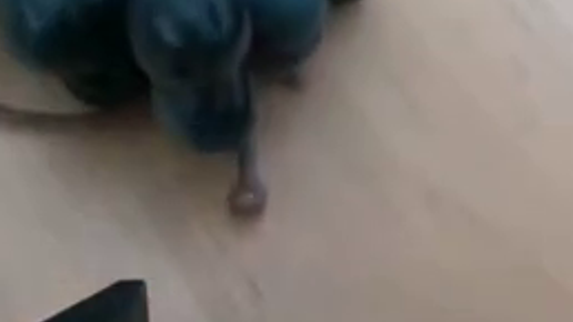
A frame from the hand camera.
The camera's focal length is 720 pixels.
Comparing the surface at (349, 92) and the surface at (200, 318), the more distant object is the surface at (349, 92).
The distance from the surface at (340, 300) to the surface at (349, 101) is 4.2 centimetres.
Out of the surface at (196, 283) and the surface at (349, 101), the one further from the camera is the surface at (349, 101).
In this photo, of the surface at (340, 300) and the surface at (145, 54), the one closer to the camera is the surface at (145, 54).
